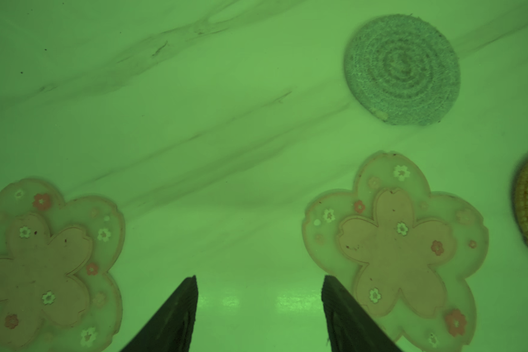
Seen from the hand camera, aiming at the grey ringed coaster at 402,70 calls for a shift up.
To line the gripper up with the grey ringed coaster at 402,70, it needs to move 5.4 in right.
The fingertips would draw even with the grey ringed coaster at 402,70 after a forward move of 6.0 in.
